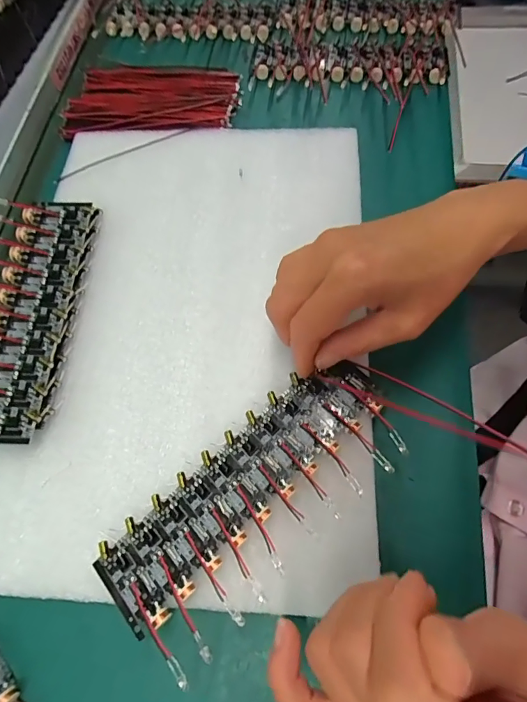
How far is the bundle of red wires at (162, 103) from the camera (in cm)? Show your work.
Edges: (66, 106), (239, 93)
True size ~ 14.4 cm
Size in the image = sqrt((239 - 66)**2 + (106 - 93)**2) = 173 px
Focal length ~ 430 px
Depth = focal length * true size / size in the image = 430 * 14.4 / 173 = 35.8 cm
